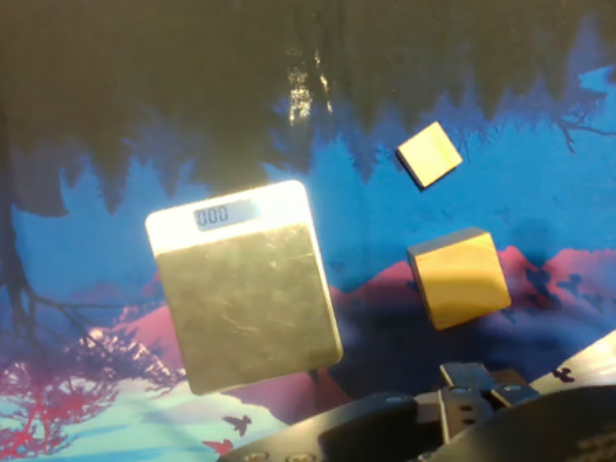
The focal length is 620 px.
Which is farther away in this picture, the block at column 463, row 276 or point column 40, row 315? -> point column 40, row 315
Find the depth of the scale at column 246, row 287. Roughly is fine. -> 41 centimetres
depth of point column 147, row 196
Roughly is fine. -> 42 centimetres
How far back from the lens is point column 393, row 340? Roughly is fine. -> 43 centimetres
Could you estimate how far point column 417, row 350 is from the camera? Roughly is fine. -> 43 centimetres
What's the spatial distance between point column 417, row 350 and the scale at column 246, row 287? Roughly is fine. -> 13 centimetres
